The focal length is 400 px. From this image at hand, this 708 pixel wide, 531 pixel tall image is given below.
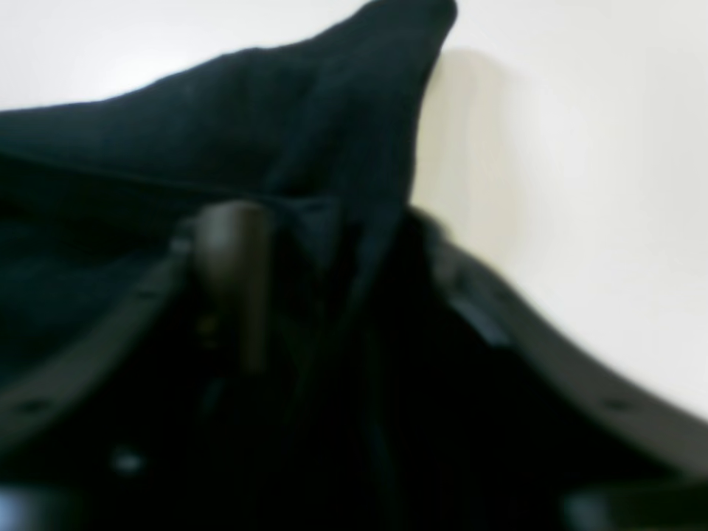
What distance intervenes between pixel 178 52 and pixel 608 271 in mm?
157

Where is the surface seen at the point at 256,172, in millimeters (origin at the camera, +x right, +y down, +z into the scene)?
(-29, -27, 117)

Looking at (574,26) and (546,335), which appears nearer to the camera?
(546,335)

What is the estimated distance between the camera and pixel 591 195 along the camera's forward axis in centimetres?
10.7

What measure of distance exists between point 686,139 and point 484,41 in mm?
59

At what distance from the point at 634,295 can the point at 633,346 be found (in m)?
0.01

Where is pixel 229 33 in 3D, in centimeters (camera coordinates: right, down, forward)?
(-4.5, -8.4, 14.3)

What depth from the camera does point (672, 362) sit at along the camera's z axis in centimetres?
9.7

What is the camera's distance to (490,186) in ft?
0.37

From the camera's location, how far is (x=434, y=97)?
116 mm

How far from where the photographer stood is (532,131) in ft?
0.37

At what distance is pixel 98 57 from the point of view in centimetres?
15.5

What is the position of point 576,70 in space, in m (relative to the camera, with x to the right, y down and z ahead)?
(0.061, -0.053, 0.114)

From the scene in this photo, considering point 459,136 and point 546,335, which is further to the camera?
point 459,136

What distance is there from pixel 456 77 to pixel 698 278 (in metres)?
0.08

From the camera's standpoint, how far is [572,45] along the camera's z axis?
0.380ft

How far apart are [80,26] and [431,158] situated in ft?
0.53

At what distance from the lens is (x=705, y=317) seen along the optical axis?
9.7 centimetres

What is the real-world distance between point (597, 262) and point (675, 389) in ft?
0.11

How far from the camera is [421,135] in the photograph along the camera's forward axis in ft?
0.37
